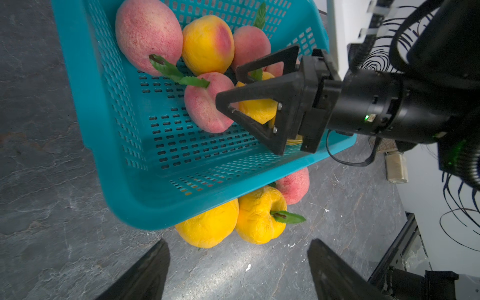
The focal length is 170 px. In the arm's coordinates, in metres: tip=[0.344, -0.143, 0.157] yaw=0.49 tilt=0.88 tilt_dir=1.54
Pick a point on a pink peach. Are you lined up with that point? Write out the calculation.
Pink peach: at (204, 104)
Where the gripper would land if lowered vertically: (193, 226)
Error right in the image ~ 0.003 m
Error up in the image ~ 0.127 m
Image right, in the arm's axes = (cos(yaw), sin(yaw)) = (cos(0.49), sin(0.49)) = (0.882, 0.471)
Image up, in the arm's axes = (-sin(yaw), cos(yaw)) = (-0.471, 0.882)
Move = error right * image right + error up * image up = 0.003 * (0.882, 0.471) + 0.127 * (-0.471, 0.882) = (-0.057, 0.113) m
Target = tip + move = (0.344, -0.143) + (-0.057, 0.113) = (0.287, -0.030) m
Distance to move = sqrt((-0.057)**2 + 0.113**2) = 0.127 m
Lined up (within 0.02 m)? 0.127 >= 0.02, so no
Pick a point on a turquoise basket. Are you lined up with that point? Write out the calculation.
Turquoise basket: at (85, 104)
Where the gripper would land if lowered vertically: (193, 226)
Error right in the image ~ -0.089 m
Error up in the image ~ 0.080 m
Image right, in the arm's axes = (cos(yaw), sin(yaw)) = (cos(0.49), sin(0.49)) = (0.882, 0.471)
Image up, in the arm's axes = (-sin(yaw), cos(yaw)) = (-0.471, 0.882)
Move = error right * image right + error up * image up = -0.089 * (0.882, 0.471) + 0.080 * (-0.471, 0.882) = (-0.116, 0.029) m
Target = tip + move = (0.344, -0.143) + (-0.116, 0.029) = (0.228, -0.114) m
Distance to move = sqrt((-0.116)**2 + 0.029**2) = 0.120 m
Lined up (within 0.02 m)? 0.120 >= 0.02, so no
